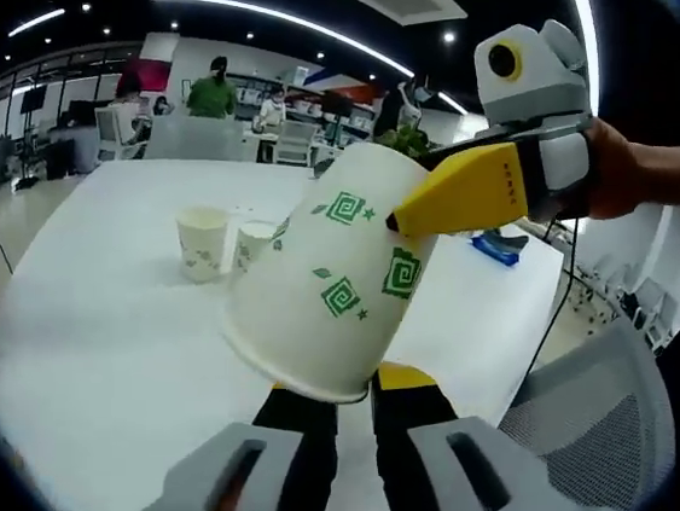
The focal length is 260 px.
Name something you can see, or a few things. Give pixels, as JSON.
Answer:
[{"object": "white table", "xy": [103, 329]}, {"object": "grey mesh chair", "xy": [586, 421]}]

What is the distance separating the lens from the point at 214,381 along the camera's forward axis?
0.640ft

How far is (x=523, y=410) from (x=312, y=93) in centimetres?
612.1

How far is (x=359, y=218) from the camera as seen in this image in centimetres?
8.5

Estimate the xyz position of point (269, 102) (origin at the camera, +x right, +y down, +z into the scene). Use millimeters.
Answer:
(-1197, -2529, 3585)

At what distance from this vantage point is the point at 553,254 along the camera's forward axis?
3.826ft

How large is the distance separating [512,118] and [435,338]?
0.29 m

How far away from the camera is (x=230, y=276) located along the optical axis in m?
0.34

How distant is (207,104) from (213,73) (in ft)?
1.04

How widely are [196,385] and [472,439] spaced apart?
22.6 cm

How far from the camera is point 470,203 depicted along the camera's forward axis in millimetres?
71

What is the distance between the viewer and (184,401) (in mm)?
164

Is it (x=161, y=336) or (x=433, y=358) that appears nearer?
(x=161, y=336)

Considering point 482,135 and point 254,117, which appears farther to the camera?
point 254,117

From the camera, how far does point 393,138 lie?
81.4 cm

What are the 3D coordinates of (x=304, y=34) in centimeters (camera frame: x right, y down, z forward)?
(-72.9, -417.9, 346.8)

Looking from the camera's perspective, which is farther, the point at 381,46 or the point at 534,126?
the point at 381,46

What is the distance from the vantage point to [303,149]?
3079 millimetres
